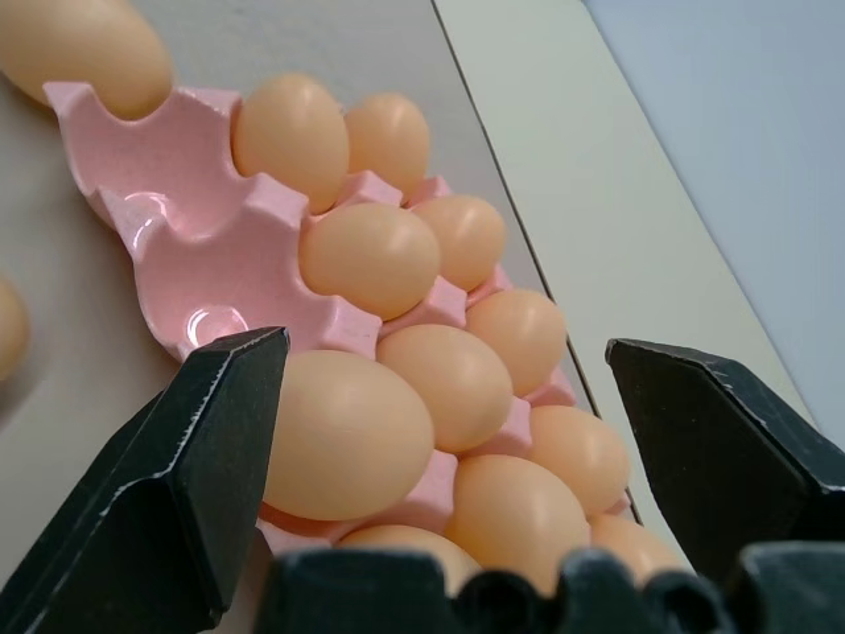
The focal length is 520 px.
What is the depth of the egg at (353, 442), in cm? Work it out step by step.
Actual span ≈ 3.6 cm
Opposite edges: (341, 520), (367, 359)
Apparent span = √((367 - 341)² + (520 - 359)²) = 163 px
Distance = focal length · actual span / apparent span = 520 · 3.6 / 163 = 11.5 cm
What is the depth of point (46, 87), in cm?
13.1
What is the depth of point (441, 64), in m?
0.349
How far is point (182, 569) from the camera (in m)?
0.062
